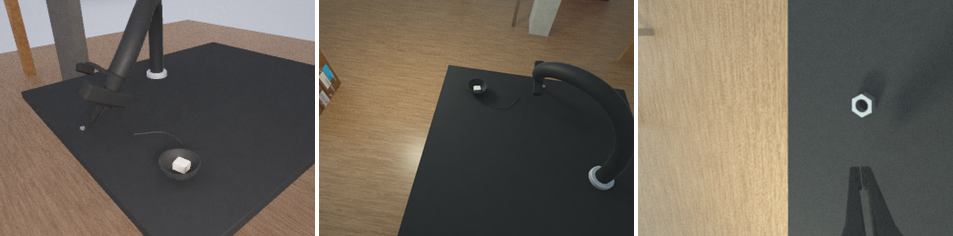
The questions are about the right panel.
How far off is the nut at (859, 108) from whoever took this picture? Tell me briefly.
=> 158 mm or so.
How far into the scene is the spot at (674, 191), counting from the camera? Tell me briefly.
=> Depth: 2181 mm.
Please identify which of the spot at (754, 3) and the spot at (809, 16) is nearest the camera. Tell me briefly.
=> The spot at (809, 16) sits closer.
